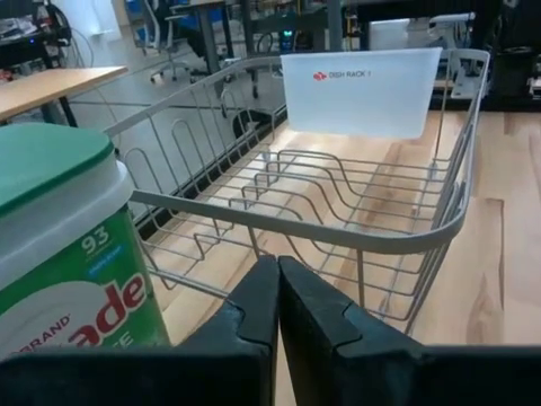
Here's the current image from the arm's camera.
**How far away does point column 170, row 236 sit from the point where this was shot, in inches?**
About 17 in from the camera.

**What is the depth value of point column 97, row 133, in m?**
Its depth is about 0.19 m.

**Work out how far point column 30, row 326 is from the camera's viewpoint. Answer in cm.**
Roughly 15 cm from the viewpoint.

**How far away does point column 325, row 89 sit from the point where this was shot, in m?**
0.47 m from the camera.

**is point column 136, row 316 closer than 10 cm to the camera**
no

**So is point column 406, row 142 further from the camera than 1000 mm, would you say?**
no

